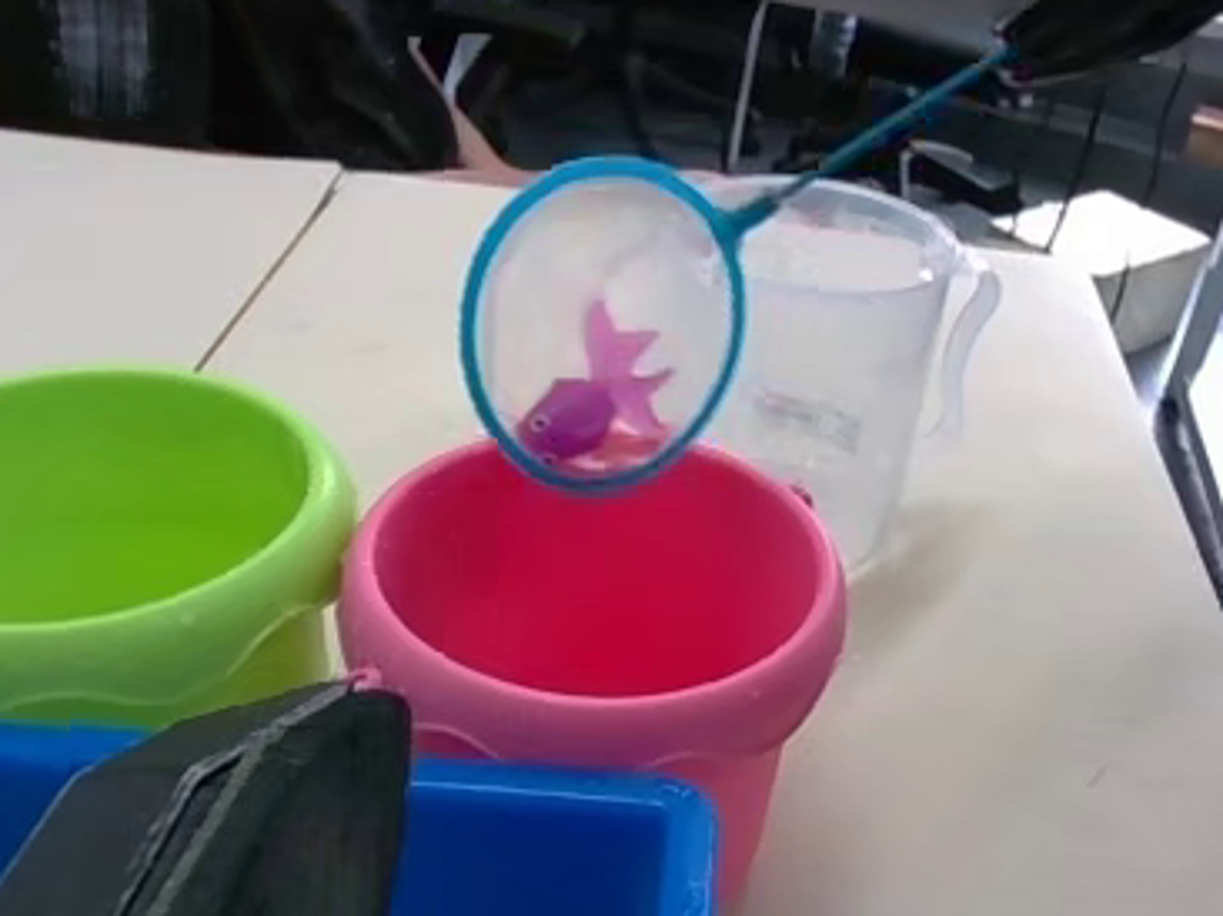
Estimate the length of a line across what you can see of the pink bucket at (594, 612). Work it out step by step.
Real size ≈ 10.2 cm
Edge pixels: (378, 505), (803, 715)
Size in pixels = √((803 - 378)² + (715 - 505)²) = 474 px
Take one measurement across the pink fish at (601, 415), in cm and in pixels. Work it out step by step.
Real size ≈ 3.2 cm
Edge pixels: (575, 460), (650, 333)
Size in pixels = √((650 - 575)² + (460 - 333)²) = 147 px
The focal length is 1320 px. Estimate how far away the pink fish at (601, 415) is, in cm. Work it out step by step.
Distance from the camera = focal length · real size / size in pixels = 1320 · 3.2 / 147 = 28.7 cm
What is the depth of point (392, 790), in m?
0.096
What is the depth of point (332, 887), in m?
0.081
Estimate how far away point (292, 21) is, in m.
0.917
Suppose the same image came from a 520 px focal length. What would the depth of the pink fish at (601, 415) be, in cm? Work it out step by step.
Distance from the camera = focal length · real size / size in pixels = 520 · 3.2 / 147 = 11.3 cm
